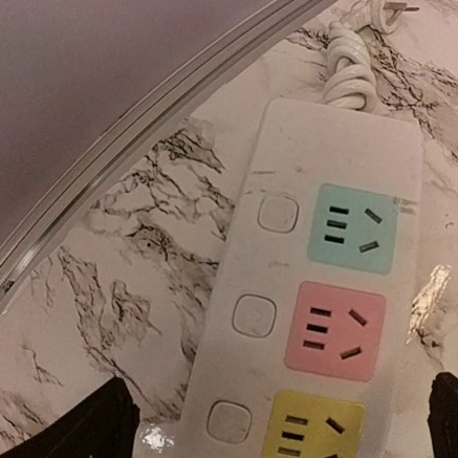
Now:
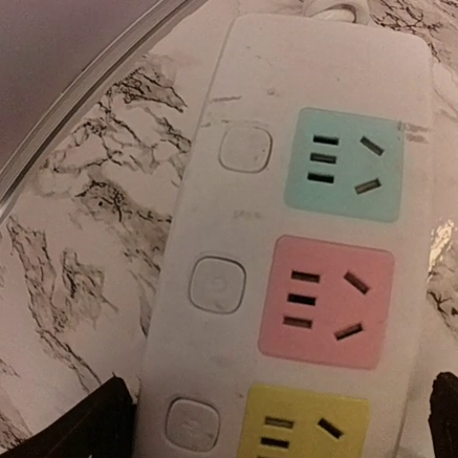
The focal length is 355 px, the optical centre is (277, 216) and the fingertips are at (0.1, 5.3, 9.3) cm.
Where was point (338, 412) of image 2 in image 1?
[341, 412]
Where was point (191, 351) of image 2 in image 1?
[232, 365]
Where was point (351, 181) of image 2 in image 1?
[357, 242]
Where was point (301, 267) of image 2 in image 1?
[317, 305]
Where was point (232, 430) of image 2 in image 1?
[260, 426]
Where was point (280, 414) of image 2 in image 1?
[298, 414]
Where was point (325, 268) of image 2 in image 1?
[335, 306]
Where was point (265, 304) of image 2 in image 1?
[290, 331]
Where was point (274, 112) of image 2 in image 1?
[300, 186]
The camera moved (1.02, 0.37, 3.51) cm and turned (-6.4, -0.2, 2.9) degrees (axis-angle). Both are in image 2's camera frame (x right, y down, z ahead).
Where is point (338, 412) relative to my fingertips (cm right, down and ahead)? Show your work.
In image 1: (341, 412)
Lens distortion: too large to triangulate
Estimated depth ≈ 8.5 cm
Right of the camera ≈ 1.6 cm
Down from the camera ≈ 5.3 cm
Offset = (right, down, depth) − fingertips = (1.6, 5.3, 8.5) − (0.1, 5.3, 9.3) = (1.5, 0.0, -0.8) cm
Would the fingertips close on that exact spot? yes
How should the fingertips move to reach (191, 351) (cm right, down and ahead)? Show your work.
In image 1: (232, 365)
Lens distortion: large, but it mostly cancels out here
Without the rotation = (232, 365) rotated by (6.4, 0.2, -2.9) degrees = (241, 322)
Disparity in x = 241 − 191 = 50 px
Pixels from centre = 241 − 277 = -36 px
Depth = (focal length × move right − pixels from centre × move ahead) ÷ disparity = (355 × 1.02 − (-36) × 3.51) ÷ 50 = (362.1 − (-126.36)) ÷ 50 = 488.46 ÷ 50 = 9.8 cm
Right of the camera ≈ -2.6 cm
Down from the camera ≈ 4.0 cm
Offset = (right, down, depth) − fingertips = (-2.6, 4.0, 9.8) − (0.1, 5.3, 9.3) = (-2.7, -1.3, 0.5) cm
Would the fingertips close on that exact spot? maybe
